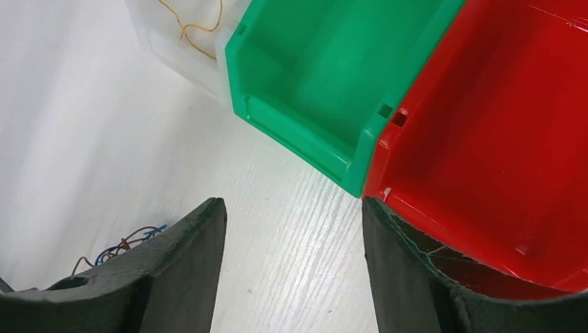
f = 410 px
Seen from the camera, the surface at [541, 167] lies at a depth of 26.1 cm.
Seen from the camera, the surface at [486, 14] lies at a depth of 21.7 cm.
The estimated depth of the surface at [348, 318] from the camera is 30.6 cm.
